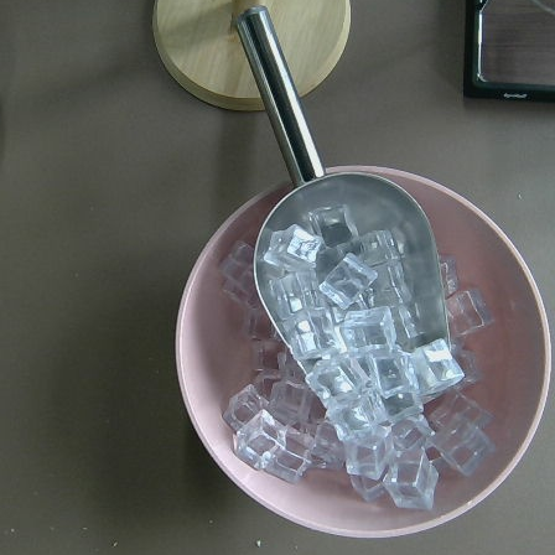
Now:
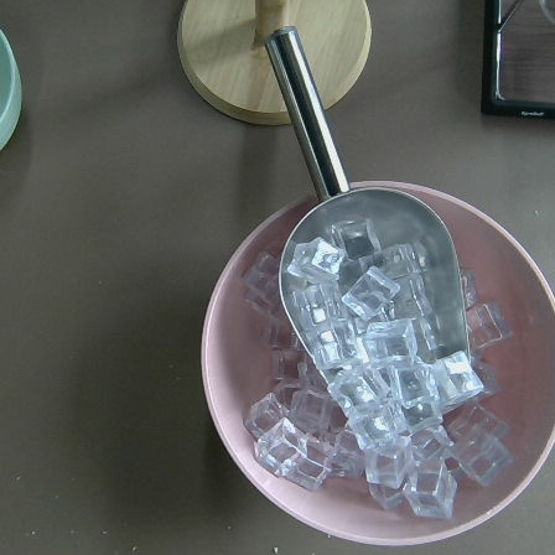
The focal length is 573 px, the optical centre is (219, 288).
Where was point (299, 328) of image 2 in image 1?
[275, 318]
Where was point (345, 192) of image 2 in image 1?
[319, 177]
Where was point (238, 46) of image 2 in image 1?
[214, 30]
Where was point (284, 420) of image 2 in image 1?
[262, 412]
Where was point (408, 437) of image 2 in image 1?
[388, 428]
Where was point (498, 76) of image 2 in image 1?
[480, 57]
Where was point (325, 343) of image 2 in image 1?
[302, 333]
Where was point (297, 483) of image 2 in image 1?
[277, 476]
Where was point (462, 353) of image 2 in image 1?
[442, 341]
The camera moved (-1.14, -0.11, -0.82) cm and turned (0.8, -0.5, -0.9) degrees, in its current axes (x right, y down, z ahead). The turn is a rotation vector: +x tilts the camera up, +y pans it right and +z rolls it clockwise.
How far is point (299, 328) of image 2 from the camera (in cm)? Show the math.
In image 1: (275, 318)
Lens distortion: small
With the camera's turn undone = (275, 318) rotated by (-0.8, 0.5, 0.9) degrees = (280, 327)
Disparity in x = 280 − 299 = -19 px
Pixels from centre = 280 − 219 = 61 px
Depth = (focal length × move right − pixels from centre × move ahead) ÷ disparity = (573 × (-1.14) − 61 × (-0.82)) ÷ (-19) = (-653.22 − (-50.02)) ÷ (-19) = -603.2 ÷ (-19) = 31.7 cm
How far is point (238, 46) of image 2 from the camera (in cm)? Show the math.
In image 1: (214, 30)
Lens distortion: small
With the camera's turn undone = (214, 30) rotated by (-0.8, 0.5, 0.9) degrees = (223, 40)
Disparity in x = 223 − 238 = -15 px
Pixels from centre = 223 − 219 = 4 px
Depth = (focal length × move right − pixels from centre × move ahead) ÷ disparity = (573 × (-1.14) − 4 × (-0.82)) ÷ (-15) = (-653.22 − (-3.28)) ÷ (-15) = -649.94 ÷ (-15) = 43.3 cm
